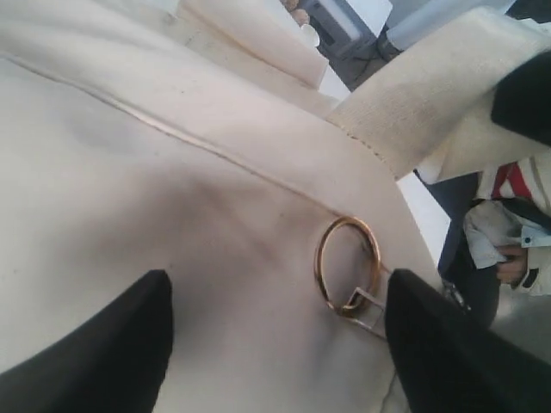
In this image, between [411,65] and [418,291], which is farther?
[411,65]

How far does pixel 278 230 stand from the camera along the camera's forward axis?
0.439 ft

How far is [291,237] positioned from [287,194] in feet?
0.04

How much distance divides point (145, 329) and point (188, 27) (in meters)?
0.20

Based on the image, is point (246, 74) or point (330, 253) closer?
point (330, 253)

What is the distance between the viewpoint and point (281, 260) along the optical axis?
0.432ft

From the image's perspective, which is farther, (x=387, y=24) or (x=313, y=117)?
(x=387, y=24)

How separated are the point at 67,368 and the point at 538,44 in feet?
0.46

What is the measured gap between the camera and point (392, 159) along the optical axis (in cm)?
15.1

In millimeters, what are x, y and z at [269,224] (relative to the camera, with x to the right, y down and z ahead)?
(-1, 12, 134)

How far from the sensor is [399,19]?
1848 millimetres

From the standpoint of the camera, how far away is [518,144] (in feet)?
0.46

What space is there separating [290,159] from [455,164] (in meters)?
0.06

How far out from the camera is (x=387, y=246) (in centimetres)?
14.1

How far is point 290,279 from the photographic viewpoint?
0.428 ft

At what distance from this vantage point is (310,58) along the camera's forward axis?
0.736ft

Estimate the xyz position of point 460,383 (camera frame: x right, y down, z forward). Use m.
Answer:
(0.033, 0.035, 0.077)

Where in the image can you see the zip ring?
(346, 262)
